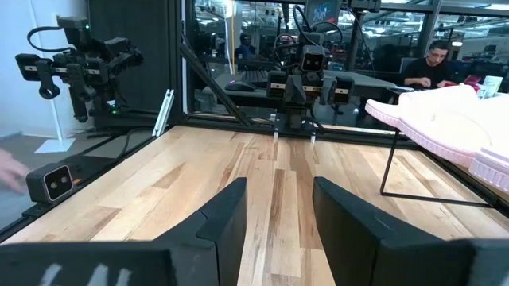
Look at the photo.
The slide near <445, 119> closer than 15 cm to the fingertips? no
